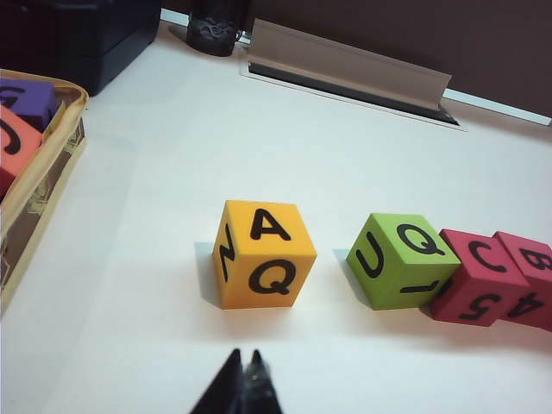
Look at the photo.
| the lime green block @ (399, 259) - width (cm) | 7.0 |
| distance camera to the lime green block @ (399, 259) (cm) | 26.1 |
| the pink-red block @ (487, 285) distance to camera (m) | 0.274 |
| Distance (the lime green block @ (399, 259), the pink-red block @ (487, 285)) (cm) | 6.8 |
